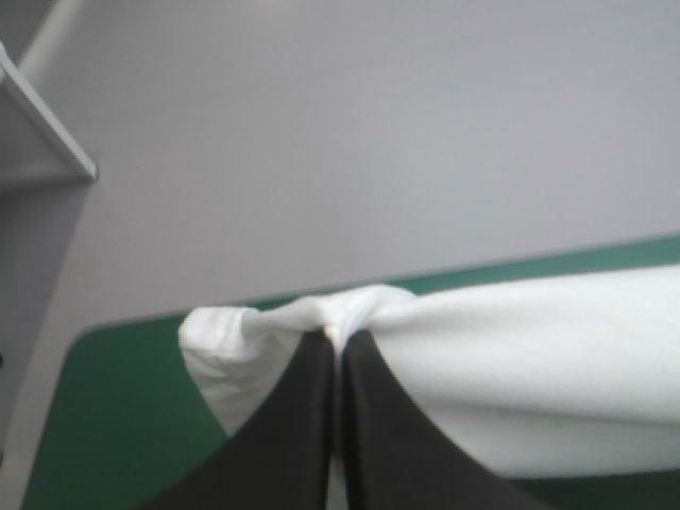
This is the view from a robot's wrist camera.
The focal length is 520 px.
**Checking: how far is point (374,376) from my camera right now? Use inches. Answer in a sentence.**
As far as I can tell, point (374,376) is 3.7 inches from the camera.

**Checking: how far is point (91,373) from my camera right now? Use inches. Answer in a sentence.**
As far as I can tell, point (91,373) is 20.8 inches from the camera.

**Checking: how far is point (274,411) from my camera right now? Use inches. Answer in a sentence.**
As far as I can tell, point (274,411) is 3.3 inches from the camera.

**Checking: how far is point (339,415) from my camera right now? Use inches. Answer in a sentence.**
As far as I can tell, point (339,415) is 4.3 inches from the camera.

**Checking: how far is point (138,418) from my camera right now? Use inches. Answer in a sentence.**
As far as I can tell, point (138,418) is 19.2 inches from the camera.

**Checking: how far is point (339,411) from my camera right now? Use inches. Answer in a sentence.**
As far as I can tell, point (339,411) is 4.3 inches from the camera.

